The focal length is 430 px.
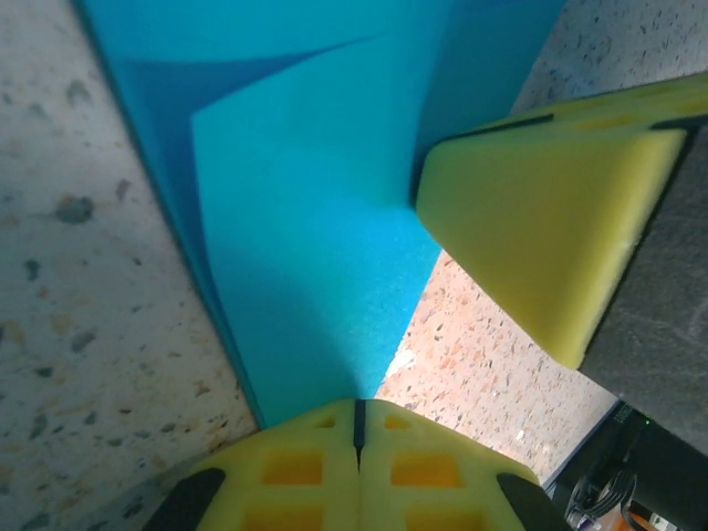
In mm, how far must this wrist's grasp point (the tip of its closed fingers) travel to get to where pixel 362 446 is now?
24

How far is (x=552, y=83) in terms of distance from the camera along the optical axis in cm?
10.5

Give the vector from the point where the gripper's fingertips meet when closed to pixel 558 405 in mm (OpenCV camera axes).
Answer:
(97, 33, 112)

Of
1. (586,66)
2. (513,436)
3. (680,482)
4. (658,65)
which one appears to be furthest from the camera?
(680,482)

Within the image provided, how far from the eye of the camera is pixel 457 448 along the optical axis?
0.069 metres

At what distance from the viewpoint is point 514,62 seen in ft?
0.297

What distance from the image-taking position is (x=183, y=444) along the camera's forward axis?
0.067 metres

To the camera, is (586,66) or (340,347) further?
(586,66)

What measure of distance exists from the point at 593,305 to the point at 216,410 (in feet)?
0.193

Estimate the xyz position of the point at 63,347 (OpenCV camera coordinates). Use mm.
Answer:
(-35, 10, 51)

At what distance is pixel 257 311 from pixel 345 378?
0.029 m

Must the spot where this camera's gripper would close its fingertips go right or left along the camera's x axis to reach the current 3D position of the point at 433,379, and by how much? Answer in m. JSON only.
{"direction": "right", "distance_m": 0.020}

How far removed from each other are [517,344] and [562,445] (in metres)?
0.133

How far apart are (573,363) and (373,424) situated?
1.39 inches

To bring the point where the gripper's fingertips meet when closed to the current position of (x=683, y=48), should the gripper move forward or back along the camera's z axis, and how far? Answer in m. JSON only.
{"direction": "forward", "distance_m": 0.065}

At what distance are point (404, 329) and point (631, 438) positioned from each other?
0.956 ft

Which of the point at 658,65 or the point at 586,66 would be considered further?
the point at 658,65

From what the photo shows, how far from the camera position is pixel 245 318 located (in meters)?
0.066

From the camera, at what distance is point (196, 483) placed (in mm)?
59

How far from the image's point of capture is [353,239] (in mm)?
76

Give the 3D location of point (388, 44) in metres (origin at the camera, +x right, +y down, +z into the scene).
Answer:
(0.005, -0.034, 0.067)

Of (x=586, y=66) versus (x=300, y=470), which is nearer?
(x=300, y=470)

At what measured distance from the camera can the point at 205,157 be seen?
5.4 cm

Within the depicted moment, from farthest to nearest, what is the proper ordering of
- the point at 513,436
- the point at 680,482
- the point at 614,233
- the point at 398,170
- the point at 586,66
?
the point at 680,482 > the point at 513,436 > the point at 586,66 > the point at 398,170 > the point at 614,233

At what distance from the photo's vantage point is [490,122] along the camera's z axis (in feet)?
0.298

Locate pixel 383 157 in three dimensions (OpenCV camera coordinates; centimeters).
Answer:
(0.5, -1.8, 7.4)

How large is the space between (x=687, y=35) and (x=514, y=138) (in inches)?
5.86
